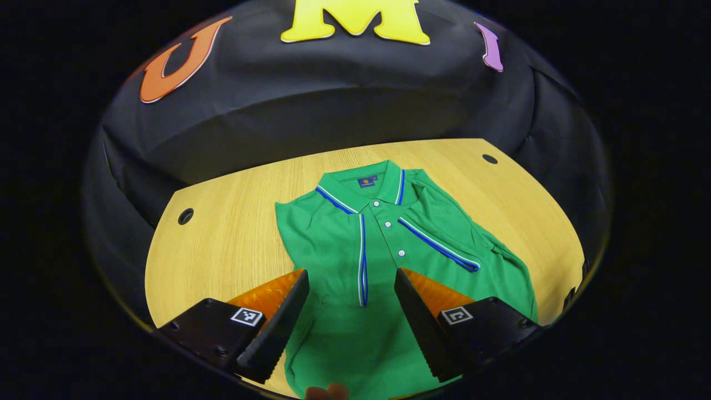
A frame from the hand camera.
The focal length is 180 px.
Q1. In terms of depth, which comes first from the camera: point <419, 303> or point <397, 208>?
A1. Point <419, 303>.

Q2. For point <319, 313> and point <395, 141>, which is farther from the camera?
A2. Point <395, 141>.

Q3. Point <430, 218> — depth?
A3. 0.235 m.

